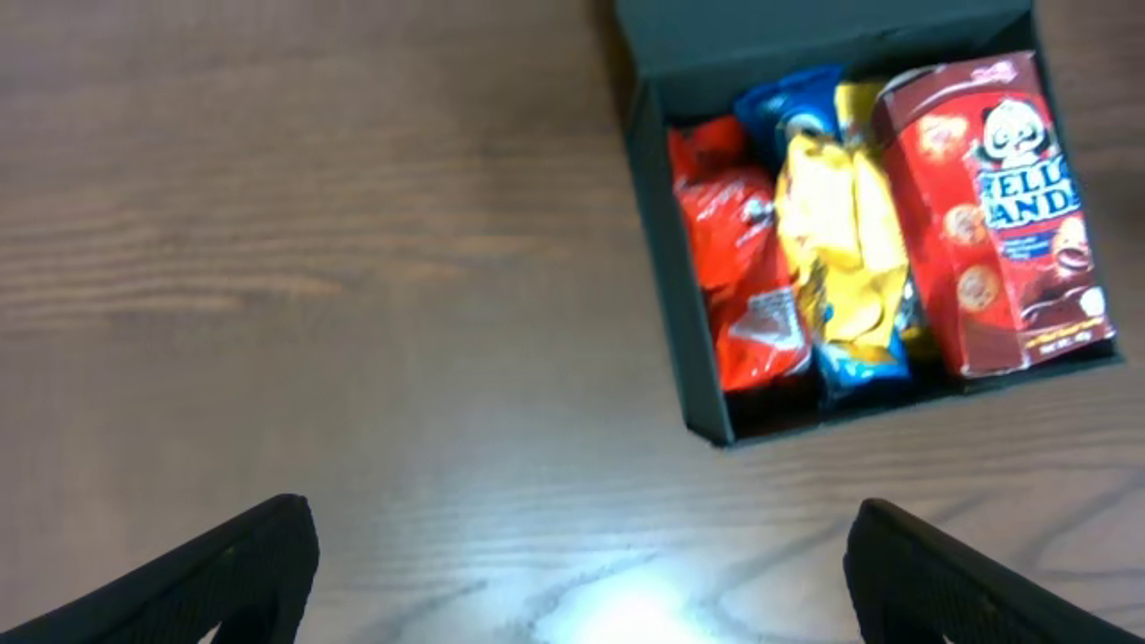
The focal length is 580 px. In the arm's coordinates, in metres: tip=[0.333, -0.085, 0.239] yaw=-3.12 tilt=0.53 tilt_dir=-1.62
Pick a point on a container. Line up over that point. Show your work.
Container: at (689, 322)
Where the gripper would land: (556, 410)
Offset right in the image ≈ 0.065 m
Offset up in the image ≈ 0.049 m
Image right, in the arm's axes = (cos(yaw), sin(yaw)) = (cos(-3.12), sin(-3.12)) = (-1.000, -0.022)
Image up, in the arm's axes = (-sin(yaw), cos(yaw)) = (0.022, -1.000)
Move = offset right × image right + offset up × image up = 0.065 × (-1.000, -0.022) + 0.049 × (0.022, -1.000) = (-0.064, -0.050) m
New position = tip + move = (0.333, -0.085) + (-0.064, -0.050) = (0.269, -0.135) m
Distance to move = √((-0.064)² + (-0.050)²) = 0.081 m
Lined up already (within 0.02 m)? 0.081 ≥ 0.02, so no
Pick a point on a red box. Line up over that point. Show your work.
Red box: at (993, 213)
Where the gripper would land: (556, 410)
Offset right in the image ≈ 0.195 m
Offset up in the image ≈ 0.097 m
Image right, in the arm's axes = (cos(yaw), sin(yaw)) = (cos(-3.12), sin(-3.12)) = (-1.000, -0.022)
Image up, in the arm's axes = (-sin(yaw), cos(yaw)) = (0.022, -1.000)
Move = offset right × image right + offset up × image up = 0.195 × (-1.000, -0.022) + 0.097 × (0.022, -1.000) = (-0.193, -0.101) m
New position = tip + move = (0.333, -0.085) + (-0.193, -0.101) = (0.140, -0.186) m
Distance to move = √((-0.193)² + (-0.101)²) = 0.218 m
Lined up already (within 0.02 m)? 0.218 ≥ 0.02, so no
